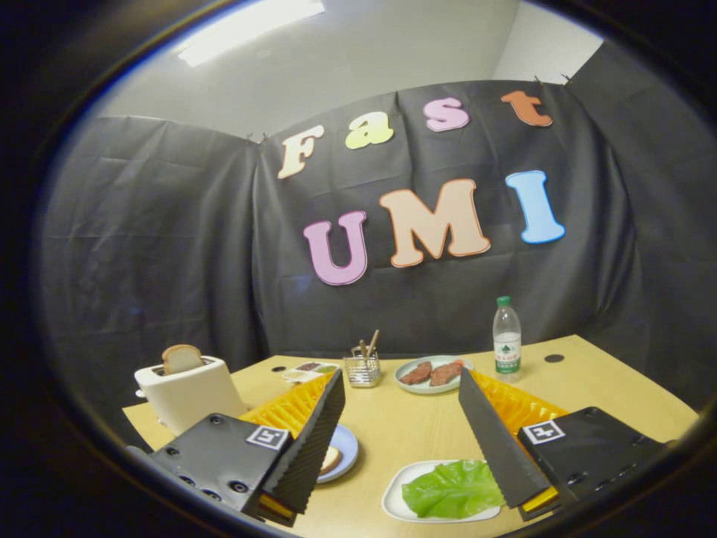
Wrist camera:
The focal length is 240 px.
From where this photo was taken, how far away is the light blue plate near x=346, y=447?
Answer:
0.296 meters.
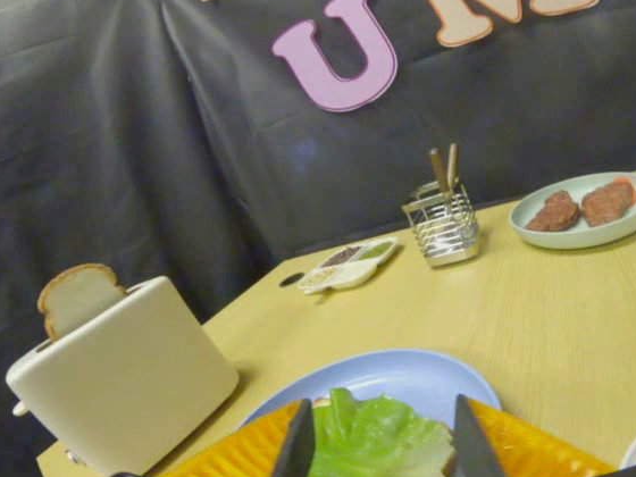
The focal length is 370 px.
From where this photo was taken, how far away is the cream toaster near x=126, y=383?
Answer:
0.292 meters.
